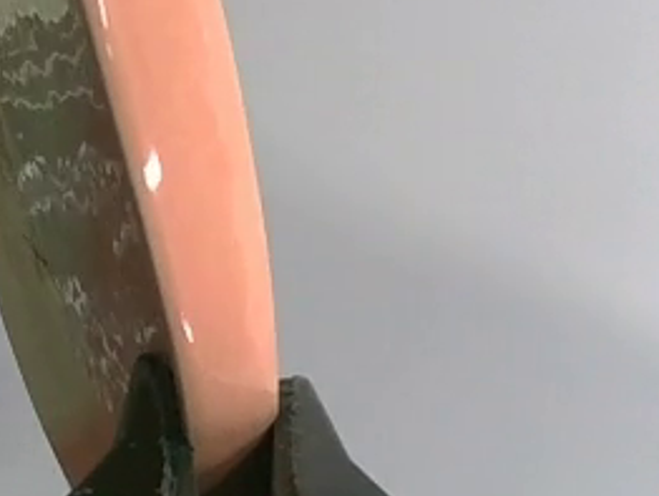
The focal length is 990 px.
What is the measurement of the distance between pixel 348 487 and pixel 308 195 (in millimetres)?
464

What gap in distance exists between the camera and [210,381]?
0.105 meters

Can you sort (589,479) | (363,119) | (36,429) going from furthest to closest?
(36,429)
(589,479)
(363,119)

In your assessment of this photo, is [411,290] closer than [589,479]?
Yes

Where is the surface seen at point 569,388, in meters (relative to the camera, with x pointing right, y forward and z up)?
(0.142, 0.603, -0.084)

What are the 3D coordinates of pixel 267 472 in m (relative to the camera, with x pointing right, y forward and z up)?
(-0.007, 0.114, -0.026)

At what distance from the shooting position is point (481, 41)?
49.1 centimetres

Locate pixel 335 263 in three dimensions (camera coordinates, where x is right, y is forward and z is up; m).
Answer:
(0.003, 0.575, -0.009)

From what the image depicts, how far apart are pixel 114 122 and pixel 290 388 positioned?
44mm

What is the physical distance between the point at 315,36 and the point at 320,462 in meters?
0.422

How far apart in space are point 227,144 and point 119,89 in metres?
0.014

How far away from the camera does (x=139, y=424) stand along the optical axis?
0.346 feet

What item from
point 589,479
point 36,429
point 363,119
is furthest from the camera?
point 36,429

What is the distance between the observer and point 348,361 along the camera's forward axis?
614 millimetres

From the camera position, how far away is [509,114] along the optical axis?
511 millimetres

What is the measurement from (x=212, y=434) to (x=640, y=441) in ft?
1.828

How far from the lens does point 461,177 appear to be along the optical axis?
53.4cm

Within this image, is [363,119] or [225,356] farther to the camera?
[363,119]

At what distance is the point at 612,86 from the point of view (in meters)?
0.495

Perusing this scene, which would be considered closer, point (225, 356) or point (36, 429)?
point (225, 356)

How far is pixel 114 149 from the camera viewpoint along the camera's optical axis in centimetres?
9.2

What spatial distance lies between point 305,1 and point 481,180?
13.4 centimetres

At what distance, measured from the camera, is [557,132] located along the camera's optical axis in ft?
1.684
